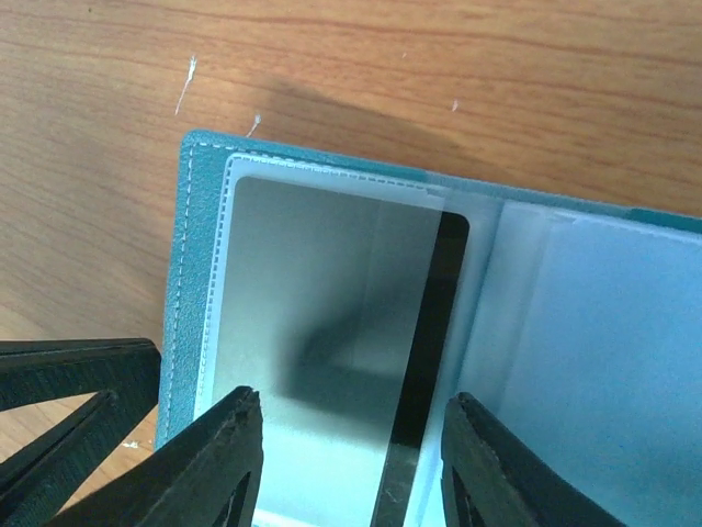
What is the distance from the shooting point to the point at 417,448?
0.308 ft

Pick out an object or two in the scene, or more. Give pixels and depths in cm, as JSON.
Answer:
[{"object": "open card holder", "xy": [204, 273], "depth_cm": 10.6}, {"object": "grey credit card", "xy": [329, 286], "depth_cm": 9.7}]

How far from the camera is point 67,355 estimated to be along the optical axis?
0.363 feet

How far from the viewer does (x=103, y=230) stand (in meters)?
0.16

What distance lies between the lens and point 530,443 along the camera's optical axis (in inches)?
3.12

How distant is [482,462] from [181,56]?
142 mm

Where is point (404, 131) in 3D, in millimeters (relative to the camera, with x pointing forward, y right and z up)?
(107, 13, 33)

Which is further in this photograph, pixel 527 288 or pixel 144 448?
pixel 144 448

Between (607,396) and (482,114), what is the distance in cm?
6.4

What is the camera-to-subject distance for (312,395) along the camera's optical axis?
10.2 cm

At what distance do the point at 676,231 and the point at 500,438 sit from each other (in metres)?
0.04

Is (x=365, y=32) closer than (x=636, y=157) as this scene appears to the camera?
No

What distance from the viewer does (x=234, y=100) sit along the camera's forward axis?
130 millimetres

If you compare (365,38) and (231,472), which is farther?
(365,38)

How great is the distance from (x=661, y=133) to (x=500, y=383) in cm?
5.9

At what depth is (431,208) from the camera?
8.8 centimetres

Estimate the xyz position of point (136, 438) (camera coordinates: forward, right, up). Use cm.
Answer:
(16.1, -8.1, -6.7)

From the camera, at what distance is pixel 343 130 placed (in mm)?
115
